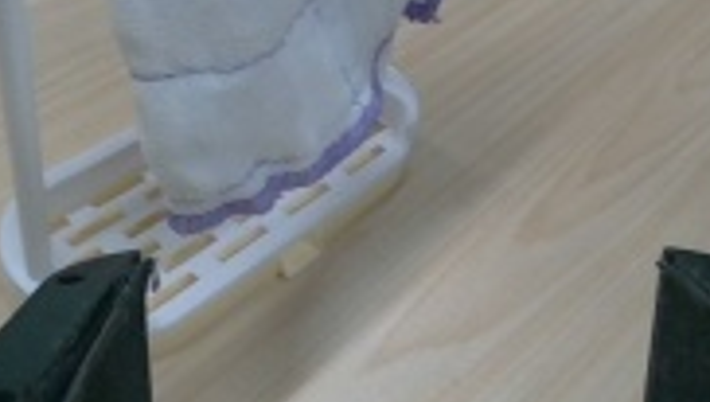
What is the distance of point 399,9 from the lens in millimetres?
259

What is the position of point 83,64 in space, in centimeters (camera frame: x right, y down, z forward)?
(-11.0, -5.5, 34.5)

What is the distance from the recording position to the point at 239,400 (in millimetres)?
251

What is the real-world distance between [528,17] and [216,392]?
265mm

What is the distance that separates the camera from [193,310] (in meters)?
0.254

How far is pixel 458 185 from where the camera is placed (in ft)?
1.099

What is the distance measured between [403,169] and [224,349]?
11.0 centimetres

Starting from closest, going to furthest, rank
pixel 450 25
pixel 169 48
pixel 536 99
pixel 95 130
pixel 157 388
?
pixel 169 48 < pixel 157 388 < pixel 95 130 < pixel 536 99 < pixel 450 25

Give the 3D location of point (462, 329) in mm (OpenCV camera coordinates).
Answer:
(36, 44, 286)

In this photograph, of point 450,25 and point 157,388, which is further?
point 450,25

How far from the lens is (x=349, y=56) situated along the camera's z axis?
0.225 m

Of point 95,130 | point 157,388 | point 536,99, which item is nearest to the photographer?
point 157,388

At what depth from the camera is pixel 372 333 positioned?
0.277m

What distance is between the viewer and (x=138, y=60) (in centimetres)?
17.7

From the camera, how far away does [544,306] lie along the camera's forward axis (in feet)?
0.980

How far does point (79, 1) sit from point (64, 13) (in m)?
0.011

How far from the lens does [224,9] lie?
177mm

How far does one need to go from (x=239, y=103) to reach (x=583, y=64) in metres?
0.261

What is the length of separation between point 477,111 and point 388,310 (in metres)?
0.121

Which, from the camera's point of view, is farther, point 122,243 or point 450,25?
point 450,25

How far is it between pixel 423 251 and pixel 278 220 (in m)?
0.056

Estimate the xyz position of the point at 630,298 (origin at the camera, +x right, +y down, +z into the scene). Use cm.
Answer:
(10.0, 3.6, 30.9)
